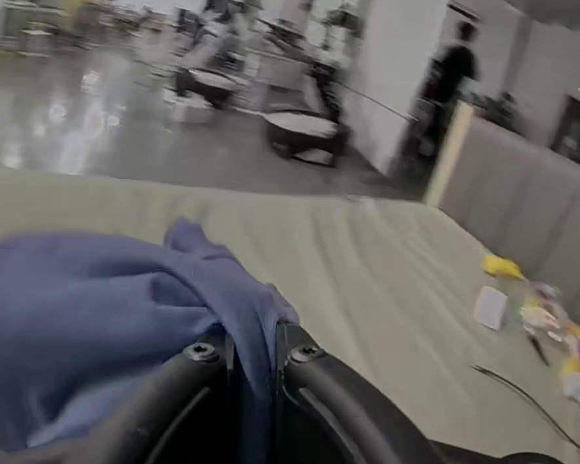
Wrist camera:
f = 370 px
Input: Of the spot at x=312, y=268 and the spot at x=314, y=147, which sits deeper in the scene?
(A) the spot at x=314, y=147 (B) the spot at x=312, y=268
Output: A
Input: Of the spot at x=429, y=18 and the spot at x=386, y=82, which sits deeper in the scene?
(A) the spot at x=429, y=18 (B) the spot at x=386, y=82
Output: B
Input: Find the depth of the spot at x=366, y=162.
(A) 1.16 m (B) 1.97 m (C) 3.34 m
Output: C
Input: Camera-to-spot at x=389, y=66 range?
(A) 0.88 m (B) 2.99 m (C) 1.62 m
Output: B
